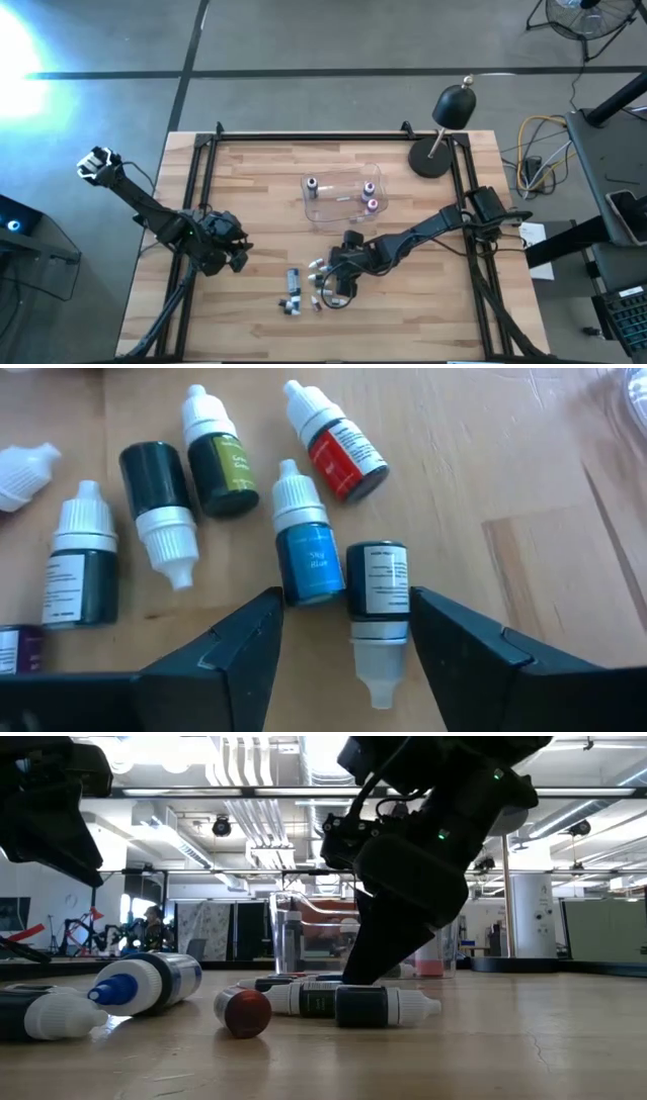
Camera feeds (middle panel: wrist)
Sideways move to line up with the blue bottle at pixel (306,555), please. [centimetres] Estimate: 1.5 centimetres left.
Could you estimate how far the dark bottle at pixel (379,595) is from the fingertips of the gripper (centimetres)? 1.8 centimetres from the fingertips.
